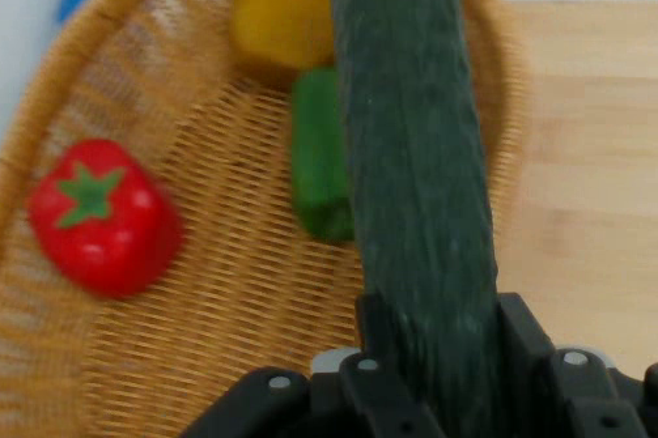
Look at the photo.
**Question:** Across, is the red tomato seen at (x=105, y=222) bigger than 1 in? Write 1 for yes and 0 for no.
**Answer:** 1

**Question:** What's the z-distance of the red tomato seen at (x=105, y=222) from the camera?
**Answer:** The depth is 15.1 in.

